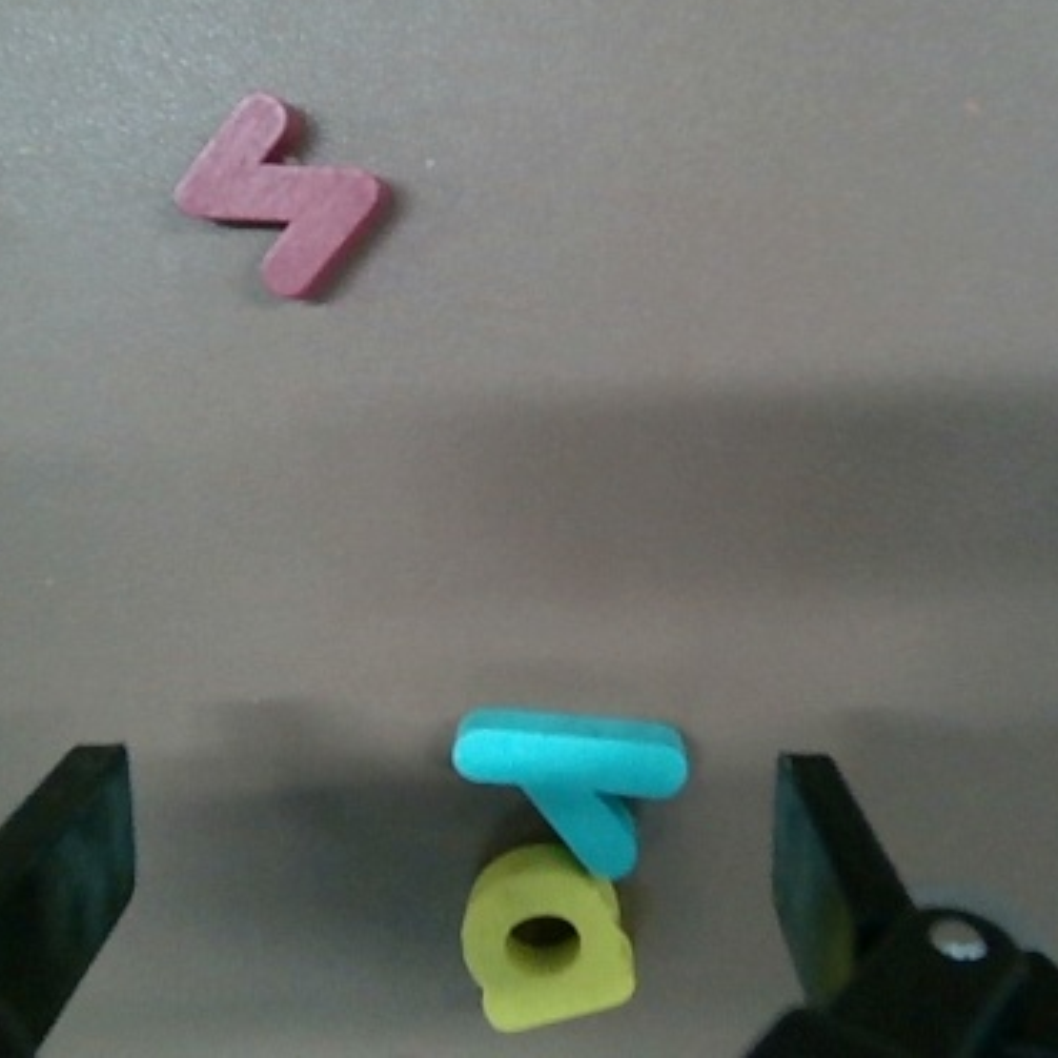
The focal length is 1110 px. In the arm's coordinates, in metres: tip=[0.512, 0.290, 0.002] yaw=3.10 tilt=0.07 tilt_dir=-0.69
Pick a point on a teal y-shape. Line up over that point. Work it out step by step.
Teal y-shape: pixel (573, 762)
Where the gripper would land: (466, 768)
Error right in the picture: about 0.017 m
Error up in the picture: about 0.002 m
Picture right, in the arm's axes = (cos(yaw), sin(yaw)) = (cos(3.10), sin(3.10)) = (-0.999, 0.042)
Picture up, in the arm's axes = (-sin(yaw), cos(yaw)) = (-0.042, -0.999)
Move = error right * picture right + error up * picture up = 0.017 * (-0.999, 0.042) + 0.002 * (-0.042, -0.999) = (-0.017, -0.001) m
New position = tip + move = (0.512, 0.290) + (-0.017, -0.001) = (0.495, 0.289) m
Distance to move = sqrt((-0.017)^2 + (-0.001)^2) = 0.017 m
Lined up before moving (within 0.02 m)? 0.017 < 0.02, so yes
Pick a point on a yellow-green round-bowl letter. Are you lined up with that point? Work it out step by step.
Yellow-green round-bowl letter: pixel (550, 939)
Where the gripper would land: (466, 768)
Error right in the picture: about 0.012 m
Error up in the picture: about -0.031 m
Picture right, in the arm's axes = (cos(yaw), sin(yaw)) = (cos(3.10), sin(3.10)) = (-0.999, 0.042)
Picture up, in the arm's axes = (-sin(yaw), cos(yaw)) = (-0.042, -0.999)
Move = error right * picture right + error up * picture up = 0.012 * (-0.999, 0.042) + (-0.031) * (-0.042, -0.999) = (-0.011, 0.031) m
New position = tip + move = (0.512, 0.290) + (-0.011, 0.031) = (0.501, 0.321) m
Distance to move = sqrt((-0.011)^2 + 0.031^2) = 0.033 m
Lined up (within 0.02 m)? 0.033 >= 0.02, so no
